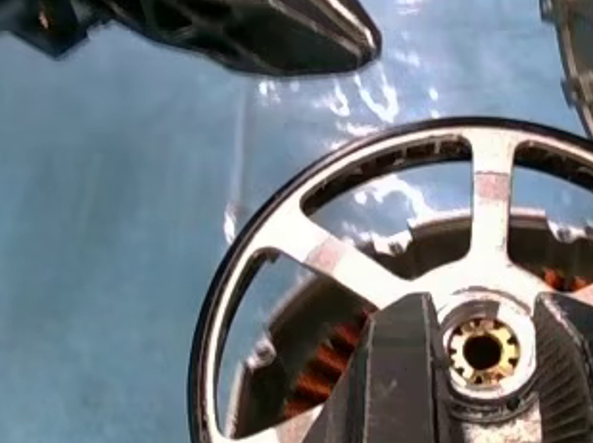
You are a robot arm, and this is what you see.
[request] is the surface at 154,106 closer than 100 mm to the camera
(Y/N)
[reply] N
[request] Answer this for the image: the surface at 27,411 closer to the camera than the surface at 455,16? (Y/N)
[reply] Y
[request] Which has the larger depth value, the surface at 131,275 or the surface at 306,344? Answer in a sentence.
[reply] It would be the surface at 131,275.
[request] I need to know: is the surface at 202,196 over 100 mm from the camera? (Y/N)
[reply] Y
